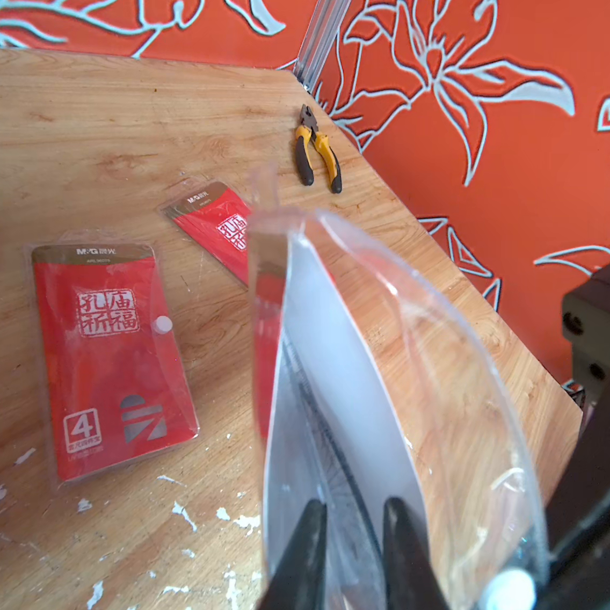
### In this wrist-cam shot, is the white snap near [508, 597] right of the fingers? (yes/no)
Yes

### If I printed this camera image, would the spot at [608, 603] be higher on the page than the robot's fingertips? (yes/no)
No

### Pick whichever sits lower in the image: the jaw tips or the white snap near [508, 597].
The white snap near [508, 597]

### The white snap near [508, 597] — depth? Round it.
8 cm

